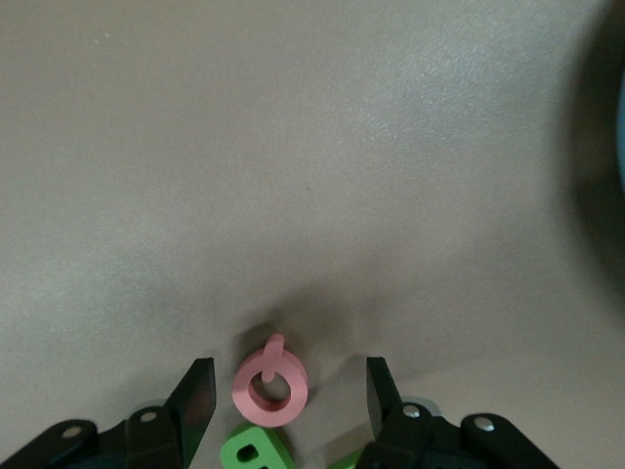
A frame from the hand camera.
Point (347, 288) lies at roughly 162 millimeters from the camera.
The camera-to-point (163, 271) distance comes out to 165 millimeters.
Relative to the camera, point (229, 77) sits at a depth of 156 millimeters.
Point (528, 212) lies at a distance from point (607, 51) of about 68 millimeters.
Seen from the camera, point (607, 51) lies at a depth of 145 millimeters.
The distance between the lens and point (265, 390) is 166 millimeters.
